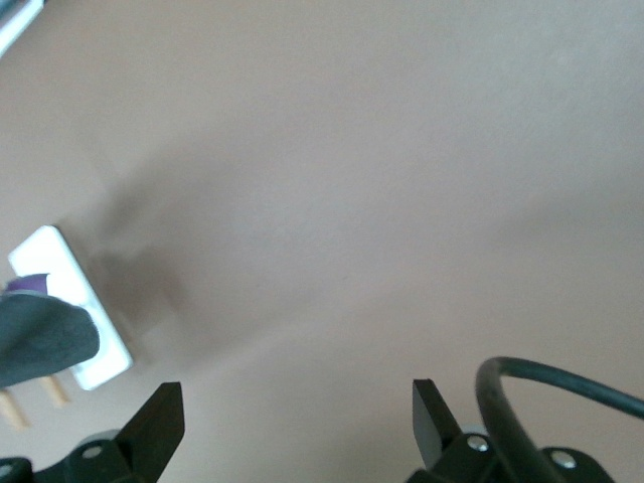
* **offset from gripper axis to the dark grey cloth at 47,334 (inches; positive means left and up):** (10.1, -2.1)
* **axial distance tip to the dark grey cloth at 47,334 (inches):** 8.3
